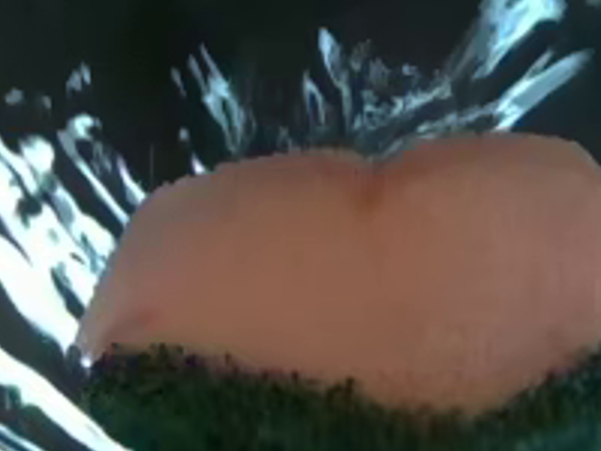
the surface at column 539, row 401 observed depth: 64 millimetres
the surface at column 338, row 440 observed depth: 65 millimetres
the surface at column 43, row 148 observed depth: 184 millimetres
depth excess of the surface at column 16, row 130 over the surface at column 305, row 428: 118 millimetres
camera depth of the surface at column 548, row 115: 171 millimetres
